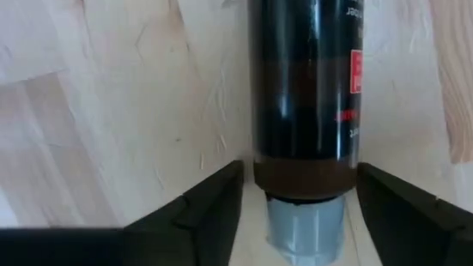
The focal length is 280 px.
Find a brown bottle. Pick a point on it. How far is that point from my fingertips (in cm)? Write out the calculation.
Where the fingertips would meet: pixel (303, 174), depth ≈ 10.9 cm
Brown bottle: pixel (306, 1), depth ≈ 7.3 cm
Forward = object depth - fingertip depth = 7.3 - 10.9 = -3.6 cm
Right of the fingertips ≈ -0.3 cm
Down from the fingertips ≈ -5.2 cm
Straight-line distance = √(forward² + right² + down²) = √((-3.6)² + (-0.3)² + (-5.2)²) = 6.3 cm
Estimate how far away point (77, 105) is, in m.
0.101
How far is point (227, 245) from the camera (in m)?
0.085
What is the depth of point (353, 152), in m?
0.087
